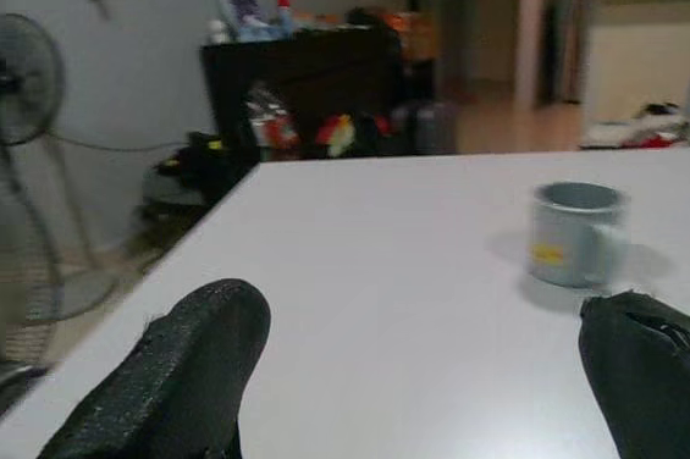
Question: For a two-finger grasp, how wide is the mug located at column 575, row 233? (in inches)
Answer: 2.6 in

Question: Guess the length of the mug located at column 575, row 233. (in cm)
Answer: 9.4 cm

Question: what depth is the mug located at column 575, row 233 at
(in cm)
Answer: 39.4 cm

